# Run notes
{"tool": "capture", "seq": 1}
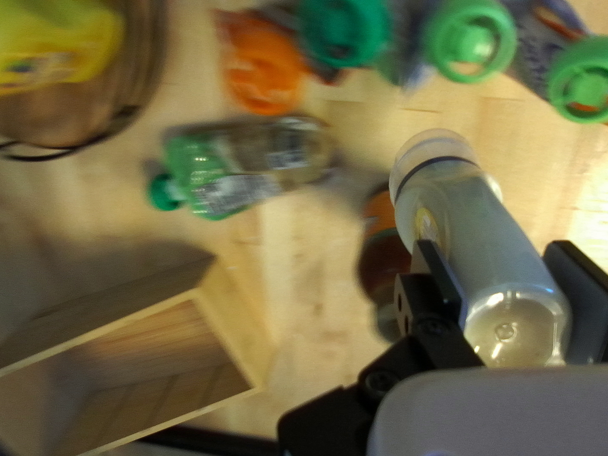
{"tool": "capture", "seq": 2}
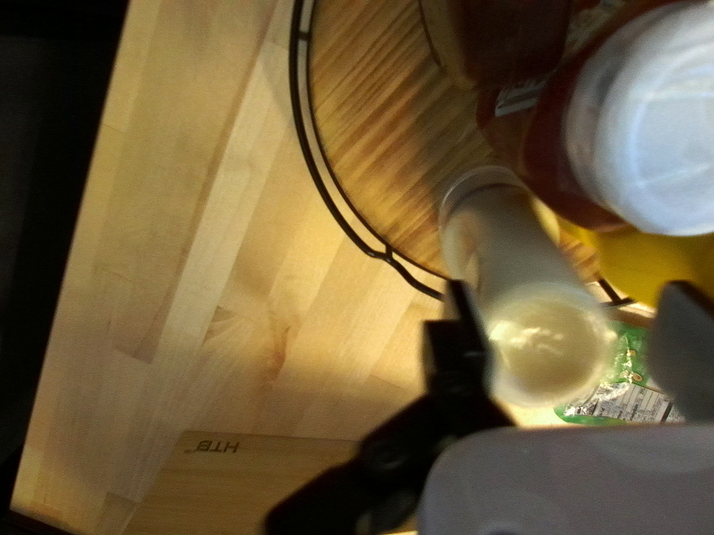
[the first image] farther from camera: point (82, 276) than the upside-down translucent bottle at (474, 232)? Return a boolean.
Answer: True
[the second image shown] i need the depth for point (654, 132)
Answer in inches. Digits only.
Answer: 4.5
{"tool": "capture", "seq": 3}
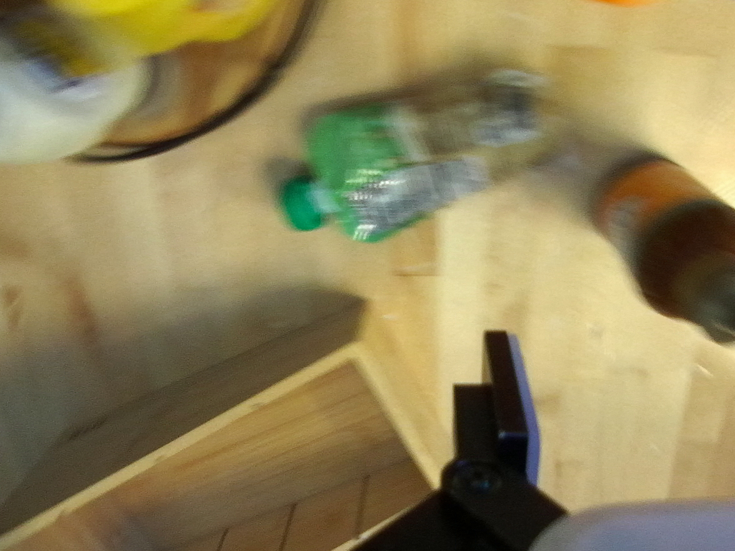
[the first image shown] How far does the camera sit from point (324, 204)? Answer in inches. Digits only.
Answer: 14.8
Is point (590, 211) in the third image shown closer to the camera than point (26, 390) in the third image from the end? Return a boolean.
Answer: True
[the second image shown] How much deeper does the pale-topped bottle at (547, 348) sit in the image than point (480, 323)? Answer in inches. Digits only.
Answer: 1.0
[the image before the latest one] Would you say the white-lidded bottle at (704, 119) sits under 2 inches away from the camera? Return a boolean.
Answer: False
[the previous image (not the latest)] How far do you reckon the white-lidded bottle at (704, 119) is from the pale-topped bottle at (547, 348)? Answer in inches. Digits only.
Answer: 2.9
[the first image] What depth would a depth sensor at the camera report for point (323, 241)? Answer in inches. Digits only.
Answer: 15.5
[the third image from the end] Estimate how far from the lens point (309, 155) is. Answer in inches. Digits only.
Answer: 12.5
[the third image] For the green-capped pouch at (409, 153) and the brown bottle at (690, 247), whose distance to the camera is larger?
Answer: green-capped pouch
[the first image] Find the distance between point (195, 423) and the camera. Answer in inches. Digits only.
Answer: 21.7
